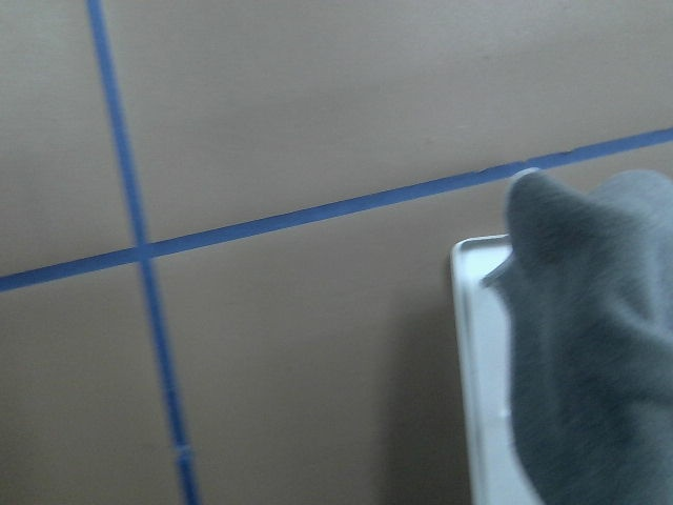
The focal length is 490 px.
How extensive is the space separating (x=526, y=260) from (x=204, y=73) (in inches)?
9.61

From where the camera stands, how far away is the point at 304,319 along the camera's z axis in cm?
33.4

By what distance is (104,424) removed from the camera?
325 millimetres

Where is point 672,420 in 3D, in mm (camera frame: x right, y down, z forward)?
(133, 65, 193)

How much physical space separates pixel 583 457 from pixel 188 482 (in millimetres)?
243

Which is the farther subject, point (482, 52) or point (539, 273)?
point (482, 52)

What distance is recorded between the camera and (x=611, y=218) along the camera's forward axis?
0.21 m

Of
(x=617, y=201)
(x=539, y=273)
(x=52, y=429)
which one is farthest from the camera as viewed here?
(x=52, y=429)

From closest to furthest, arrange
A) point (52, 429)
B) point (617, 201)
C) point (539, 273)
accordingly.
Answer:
point (617, 201)
point (539, 273)
point (52, 429)

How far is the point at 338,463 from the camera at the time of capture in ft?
1.09

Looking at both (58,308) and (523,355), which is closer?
(523,355)

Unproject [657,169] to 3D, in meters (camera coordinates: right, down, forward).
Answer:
(0.230, -0.061, 0.350)

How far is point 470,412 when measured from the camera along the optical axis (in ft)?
1.10

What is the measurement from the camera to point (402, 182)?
341 millimetres

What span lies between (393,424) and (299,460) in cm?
6.8

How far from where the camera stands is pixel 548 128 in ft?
1.14

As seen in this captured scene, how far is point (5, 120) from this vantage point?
33.1 centimetres

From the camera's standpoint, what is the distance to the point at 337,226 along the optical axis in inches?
13.30

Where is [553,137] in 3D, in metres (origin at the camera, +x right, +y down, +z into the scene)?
(0.154, -0.084, 0.347)

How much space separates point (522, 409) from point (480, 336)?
86 millimetres

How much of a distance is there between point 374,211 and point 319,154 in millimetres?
56

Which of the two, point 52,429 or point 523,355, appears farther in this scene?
point 52,429

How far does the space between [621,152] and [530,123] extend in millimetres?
69
